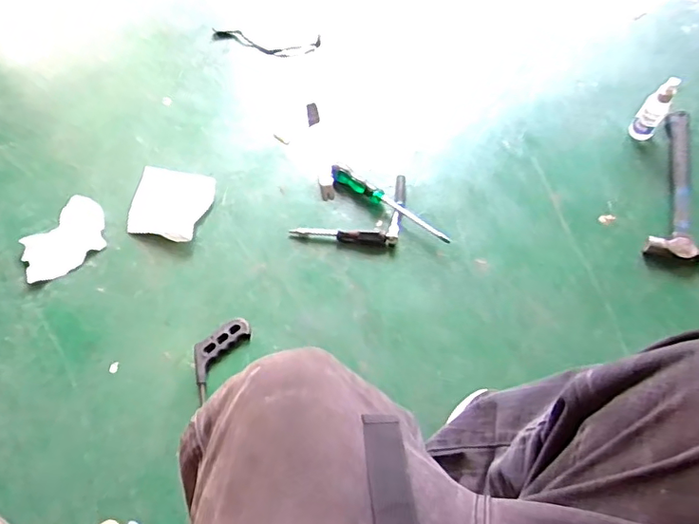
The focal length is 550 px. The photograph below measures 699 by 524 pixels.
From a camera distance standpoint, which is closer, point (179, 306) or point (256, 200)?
point (179, 306)

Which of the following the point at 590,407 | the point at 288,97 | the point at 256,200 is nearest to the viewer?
the point at 590,407

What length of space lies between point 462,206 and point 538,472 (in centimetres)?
61.0

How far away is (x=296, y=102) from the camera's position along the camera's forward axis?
1.12 meters

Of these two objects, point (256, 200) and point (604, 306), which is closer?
point (604, 306)

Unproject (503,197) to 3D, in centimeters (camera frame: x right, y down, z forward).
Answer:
(28.6, -11.9, 102.6)

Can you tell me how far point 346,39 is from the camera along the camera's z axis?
1203mm

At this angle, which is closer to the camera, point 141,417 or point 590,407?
point 590,407

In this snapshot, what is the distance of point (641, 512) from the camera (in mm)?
384

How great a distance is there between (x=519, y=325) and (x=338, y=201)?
15.34 inches

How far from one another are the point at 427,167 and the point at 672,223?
0.44m

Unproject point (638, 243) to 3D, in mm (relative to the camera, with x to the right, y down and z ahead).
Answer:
(499, -32, 963)

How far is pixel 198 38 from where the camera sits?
1.19m

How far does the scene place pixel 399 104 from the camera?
1140 millimetres

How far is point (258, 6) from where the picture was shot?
1.24 meters

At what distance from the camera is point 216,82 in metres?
1.15

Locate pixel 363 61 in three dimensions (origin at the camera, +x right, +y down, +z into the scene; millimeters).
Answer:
(29, -433, 1180)

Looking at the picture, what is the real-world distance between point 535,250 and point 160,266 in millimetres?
659

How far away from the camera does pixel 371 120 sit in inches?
43.79

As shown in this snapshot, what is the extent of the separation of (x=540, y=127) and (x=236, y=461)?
0.92 metres

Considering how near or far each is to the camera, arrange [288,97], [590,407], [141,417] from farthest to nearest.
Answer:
[288,97] → [141,417] → [590,407]

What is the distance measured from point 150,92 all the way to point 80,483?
761 millimetres

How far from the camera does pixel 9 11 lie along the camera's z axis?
122.8cm
